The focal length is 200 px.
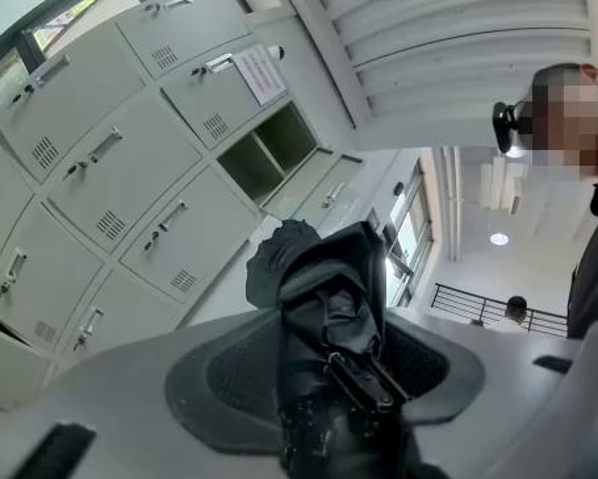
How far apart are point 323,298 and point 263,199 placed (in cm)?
86.7

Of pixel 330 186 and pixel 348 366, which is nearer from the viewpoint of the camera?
pixel 348 366

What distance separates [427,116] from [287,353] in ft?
5.781

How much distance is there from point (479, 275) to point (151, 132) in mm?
6786

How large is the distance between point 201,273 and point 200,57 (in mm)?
751

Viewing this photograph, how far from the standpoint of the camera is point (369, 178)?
212.1 centimetres

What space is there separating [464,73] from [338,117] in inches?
42.78

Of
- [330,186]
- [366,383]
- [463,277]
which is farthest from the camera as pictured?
[463,277]

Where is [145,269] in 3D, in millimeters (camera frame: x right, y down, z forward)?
(-494, 103, 570)

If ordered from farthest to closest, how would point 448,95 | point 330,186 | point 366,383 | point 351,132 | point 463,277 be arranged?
point 463,277
point 351,132
point 448,95
point 330,186
point 366,383

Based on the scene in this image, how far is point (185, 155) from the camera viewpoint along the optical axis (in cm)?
57.1

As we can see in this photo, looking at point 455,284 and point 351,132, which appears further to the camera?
point 455,284

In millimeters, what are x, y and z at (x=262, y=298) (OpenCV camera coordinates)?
(-24, 38, 128)

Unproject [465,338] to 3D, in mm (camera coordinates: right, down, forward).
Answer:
(67, 44, 62)

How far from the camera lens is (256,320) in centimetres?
10.4

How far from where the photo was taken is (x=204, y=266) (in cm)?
69.9

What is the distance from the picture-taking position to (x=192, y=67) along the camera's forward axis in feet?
1.588

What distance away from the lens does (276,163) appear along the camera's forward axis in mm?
841

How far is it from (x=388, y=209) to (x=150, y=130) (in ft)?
8.555

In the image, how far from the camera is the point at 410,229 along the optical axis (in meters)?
3.801

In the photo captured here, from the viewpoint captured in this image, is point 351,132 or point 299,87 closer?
point 299,87

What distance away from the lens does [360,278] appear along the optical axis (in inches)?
4.26

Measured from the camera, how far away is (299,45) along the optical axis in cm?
111.7
